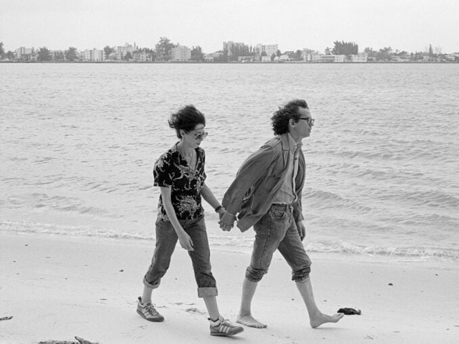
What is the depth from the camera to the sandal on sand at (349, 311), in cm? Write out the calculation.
Edges: (337, 310), (361, 312)
Physical size parallel to the image plane ≈ 18.8 cm
Size in pixels = sqrt((361 - 337)^2 + (312 - 310)^2) = 24 px
Focal length ≈ 650 px
Distance = focal length * physical size / size in pixels = 650 * 18.8 / 24 = 509.2 cm
